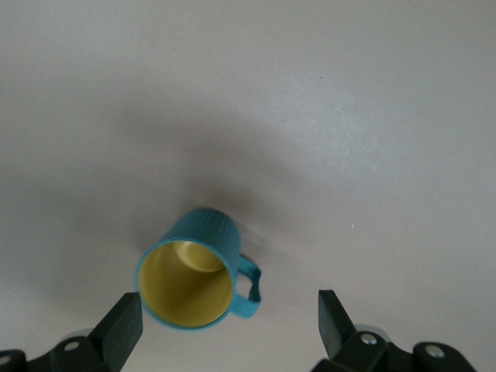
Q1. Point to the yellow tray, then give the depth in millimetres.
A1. Not in this picture

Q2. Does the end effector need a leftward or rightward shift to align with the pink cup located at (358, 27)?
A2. Pink cup not visible

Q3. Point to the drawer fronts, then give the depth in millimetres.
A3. Not visible

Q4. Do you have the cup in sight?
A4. Yes

